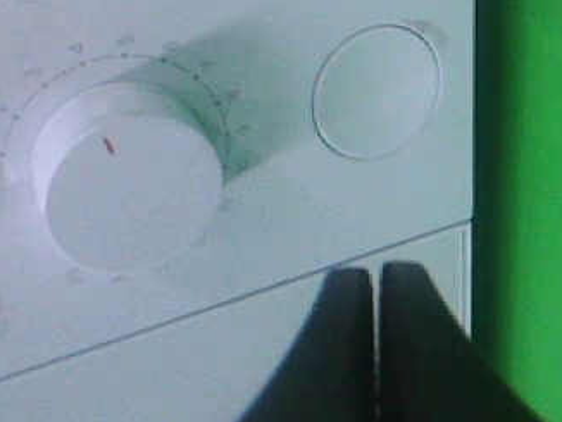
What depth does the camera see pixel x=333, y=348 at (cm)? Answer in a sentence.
That's 9.7 cm.
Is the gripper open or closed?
The gripper looks closed or very nearly closed, with only a thin gap between its fingers.
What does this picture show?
A dark two-fingered gripper is in front of a pale panel with a round, marked knob and a flat circular piece, beside a bright green area.
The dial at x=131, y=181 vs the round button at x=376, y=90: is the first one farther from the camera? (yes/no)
no
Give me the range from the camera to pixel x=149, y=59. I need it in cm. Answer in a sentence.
It's roughly 18.5 cm from the lens.
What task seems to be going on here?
The robot seems to be reaching toward the control panel, perhaps to operate one of its controls.
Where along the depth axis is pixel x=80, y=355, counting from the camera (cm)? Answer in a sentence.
Its depth is about 21.6 cm.
